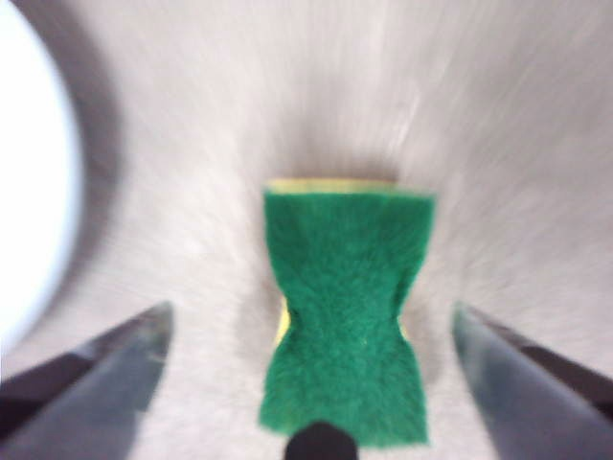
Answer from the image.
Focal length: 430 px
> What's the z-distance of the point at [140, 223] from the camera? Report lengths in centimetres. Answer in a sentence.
I'd say 20.1 cm.
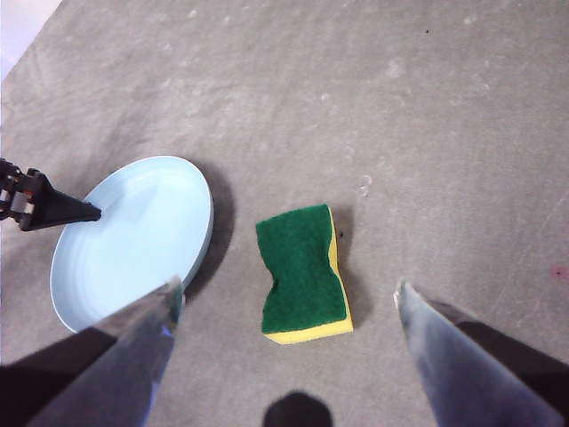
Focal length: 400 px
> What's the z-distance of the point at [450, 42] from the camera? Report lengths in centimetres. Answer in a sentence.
I'd say 39.9 cm.
